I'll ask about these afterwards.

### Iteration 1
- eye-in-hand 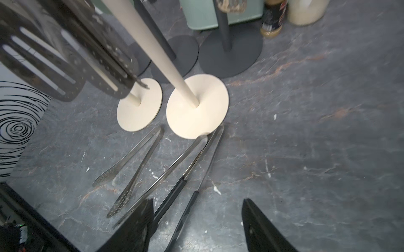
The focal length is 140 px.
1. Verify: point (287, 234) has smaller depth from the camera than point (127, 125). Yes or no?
Yes.
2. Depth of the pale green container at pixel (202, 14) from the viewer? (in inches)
12.1

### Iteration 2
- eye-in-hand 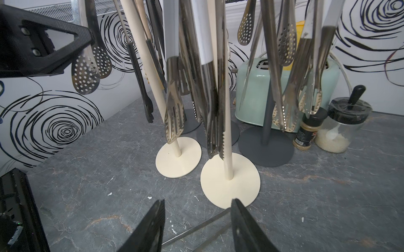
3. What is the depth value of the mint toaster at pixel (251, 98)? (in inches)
15.4

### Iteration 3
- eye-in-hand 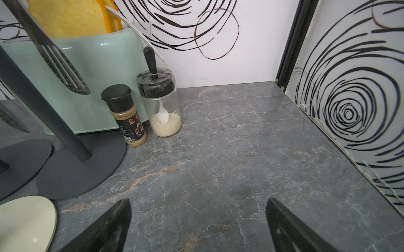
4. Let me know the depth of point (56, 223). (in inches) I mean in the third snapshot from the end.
13.4
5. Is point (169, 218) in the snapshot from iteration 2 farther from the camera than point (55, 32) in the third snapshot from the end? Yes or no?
Yes.
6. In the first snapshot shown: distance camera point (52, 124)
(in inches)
19.2
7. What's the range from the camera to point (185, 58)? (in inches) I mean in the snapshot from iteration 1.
13.9
